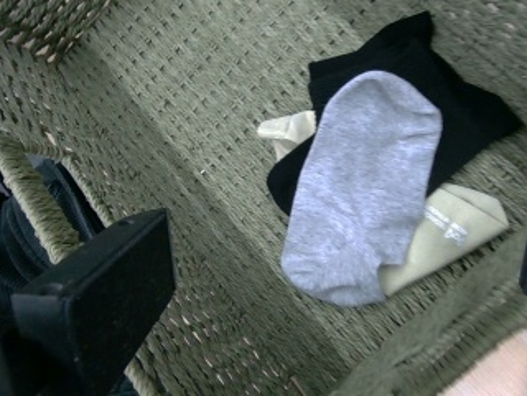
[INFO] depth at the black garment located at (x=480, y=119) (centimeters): 22.5
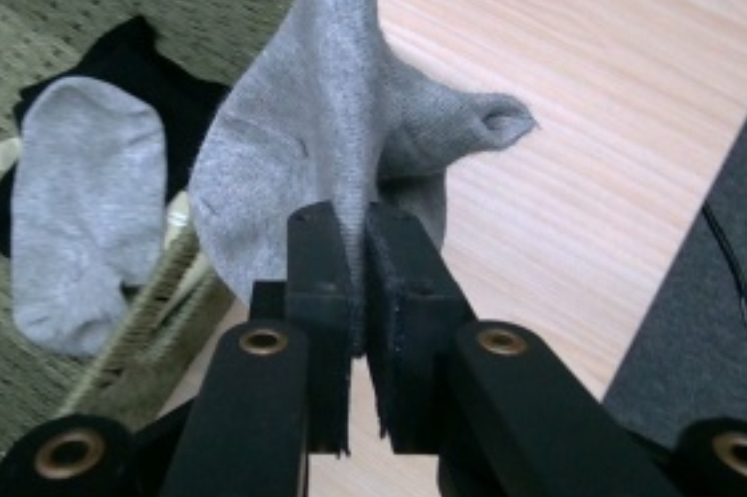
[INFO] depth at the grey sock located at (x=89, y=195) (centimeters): 30.6
